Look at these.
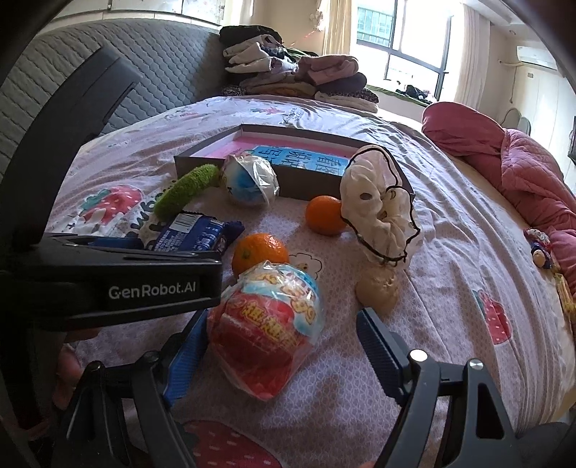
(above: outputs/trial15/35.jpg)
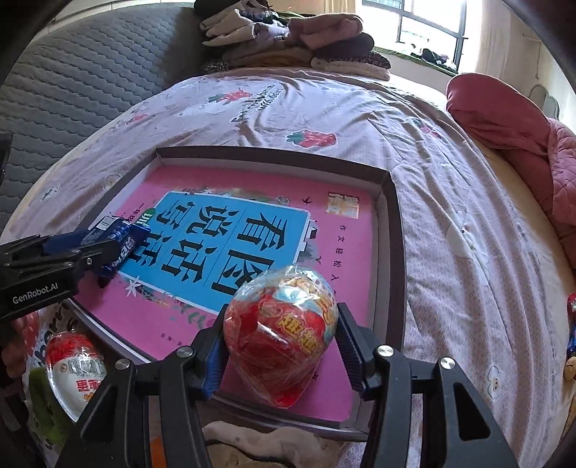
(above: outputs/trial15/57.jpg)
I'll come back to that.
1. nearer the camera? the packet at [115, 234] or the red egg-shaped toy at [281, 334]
red egg-shaped toy
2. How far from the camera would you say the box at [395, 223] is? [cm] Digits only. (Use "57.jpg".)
15.9
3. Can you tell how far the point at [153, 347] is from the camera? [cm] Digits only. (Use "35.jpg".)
11.1
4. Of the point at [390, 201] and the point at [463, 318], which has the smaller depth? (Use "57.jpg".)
point at [463, 318]
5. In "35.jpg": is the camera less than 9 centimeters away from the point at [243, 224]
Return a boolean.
false
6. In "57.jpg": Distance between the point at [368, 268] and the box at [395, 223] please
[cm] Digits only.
4.2
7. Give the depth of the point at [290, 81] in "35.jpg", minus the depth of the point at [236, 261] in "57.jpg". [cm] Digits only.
91.3
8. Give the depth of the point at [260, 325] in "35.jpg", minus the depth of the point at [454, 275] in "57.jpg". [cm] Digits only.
-7.0
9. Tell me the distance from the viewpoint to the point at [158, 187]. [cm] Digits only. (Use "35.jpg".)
24.4
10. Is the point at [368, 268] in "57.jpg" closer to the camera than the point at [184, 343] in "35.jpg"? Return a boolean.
false
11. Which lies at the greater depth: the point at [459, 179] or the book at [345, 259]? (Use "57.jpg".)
point at [459, 179]
